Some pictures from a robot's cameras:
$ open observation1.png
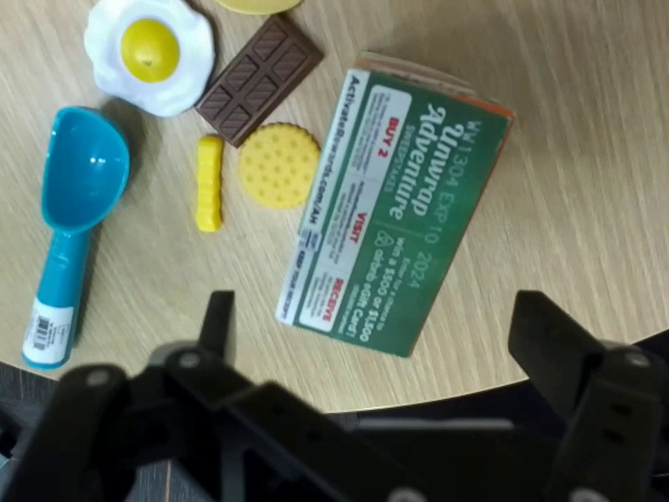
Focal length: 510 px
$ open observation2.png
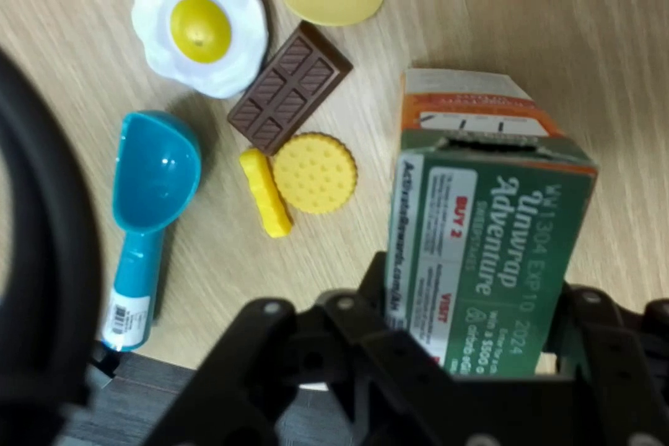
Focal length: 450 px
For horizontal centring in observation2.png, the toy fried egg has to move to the right.
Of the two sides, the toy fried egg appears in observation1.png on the left.
